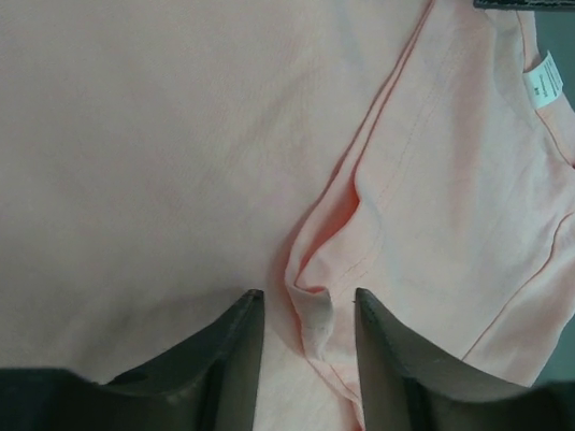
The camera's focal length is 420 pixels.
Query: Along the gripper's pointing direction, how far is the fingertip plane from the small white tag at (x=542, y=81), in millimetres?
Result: 158 mm.
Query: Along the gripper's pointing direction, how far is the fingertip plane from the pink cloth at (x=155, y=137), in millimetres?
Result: 27 mm.
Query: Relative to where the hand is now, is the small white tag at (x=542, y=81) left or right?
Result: Right.
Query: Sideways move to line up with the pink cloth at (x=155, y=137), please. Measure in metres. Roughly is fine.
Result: Left by 0.05 m.
